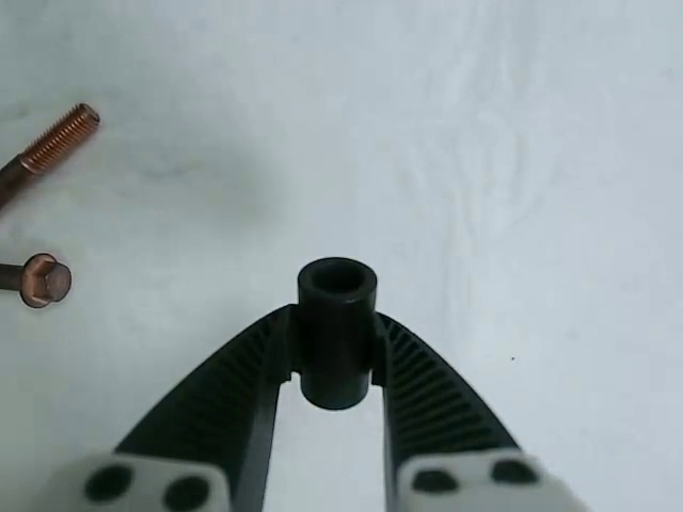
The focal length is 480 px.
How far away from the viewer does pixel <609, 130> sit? Close to 17.6cm.
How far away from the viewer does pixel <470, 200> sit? Close to 18.2cm.
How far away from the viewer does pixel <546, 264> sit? Close to 18.7cm.
